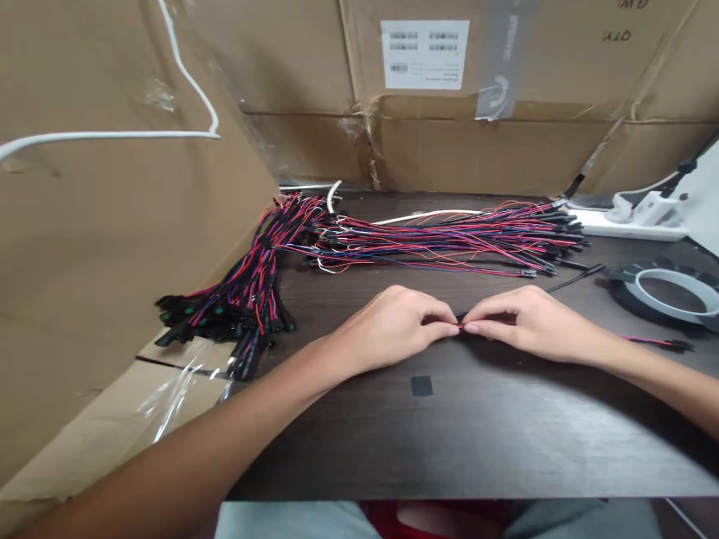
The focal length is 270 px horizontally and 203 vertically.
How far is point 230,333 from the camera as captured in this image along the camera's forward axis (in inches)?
12.37

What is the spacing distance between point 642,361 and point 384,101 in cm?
47.8

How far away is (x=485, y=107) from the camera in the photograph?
320mm

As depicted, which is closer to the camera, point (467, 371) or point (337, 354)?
point (337, 354)

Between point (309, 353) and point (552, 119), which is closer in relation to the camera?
point (309, 353)

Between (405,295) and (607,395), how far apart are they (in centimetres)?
21.0

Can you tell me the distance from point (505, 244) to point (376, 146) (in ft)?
0.98

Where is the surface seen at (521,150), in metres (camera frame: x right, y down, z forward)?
(0.252, -0.248, 0.368)

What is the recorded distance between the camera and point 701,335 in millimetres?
226

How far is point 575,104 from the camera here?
0.932ft

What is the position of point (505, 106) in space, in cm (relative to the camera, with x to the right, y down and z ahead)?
(19.3, -29.1, 31.2)

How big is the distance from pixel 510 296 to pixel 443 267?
5.23 inches

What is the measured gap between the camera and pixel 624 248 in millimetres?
324

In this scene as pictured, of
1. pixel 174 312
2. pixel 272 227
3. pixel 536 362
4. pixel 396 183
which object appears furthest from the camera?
pixel 396 183

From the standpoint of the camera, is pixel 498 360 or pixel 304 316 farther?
pixel 304 316

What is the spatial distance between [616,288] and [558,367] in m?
0.17

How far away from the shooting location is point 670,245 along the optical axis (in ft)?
1.05

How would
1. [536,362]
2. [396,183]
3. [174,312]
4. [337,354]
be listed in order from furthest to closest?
[396,183] → [174,312] → [536,362] → [337,354]

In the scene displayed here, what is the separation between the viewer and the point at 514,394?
0.23 meters

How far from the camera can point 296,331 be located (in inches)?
12.60

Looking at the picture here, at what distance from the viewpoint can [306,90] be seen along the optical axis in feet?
1.23

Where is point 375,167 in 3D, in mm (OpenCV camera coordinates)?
(30, -243, 474)

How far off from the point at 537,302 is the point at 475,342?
0.09 metres
